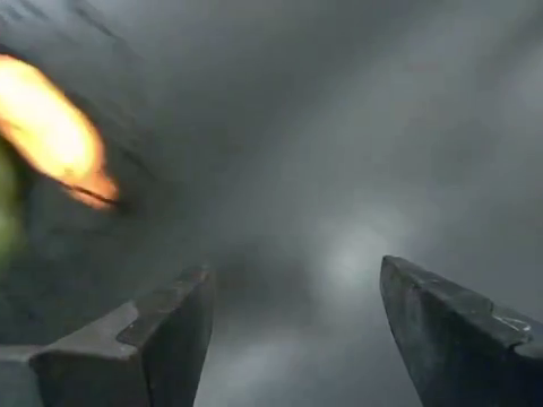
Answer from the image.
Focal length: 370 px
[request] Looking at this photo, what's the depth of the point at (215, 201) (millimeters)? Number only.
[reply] 256
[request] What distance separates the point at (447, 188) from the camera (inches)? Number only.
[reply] 10
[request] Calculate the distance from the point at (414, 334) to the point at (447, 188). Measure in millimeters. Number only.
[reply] 206
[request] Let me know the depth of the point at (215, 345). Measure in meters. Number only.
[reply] 0.24
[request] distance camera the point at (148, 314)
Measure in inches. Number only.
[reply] 3
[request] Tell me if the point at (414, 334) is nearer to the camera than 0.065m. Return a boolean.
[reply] false
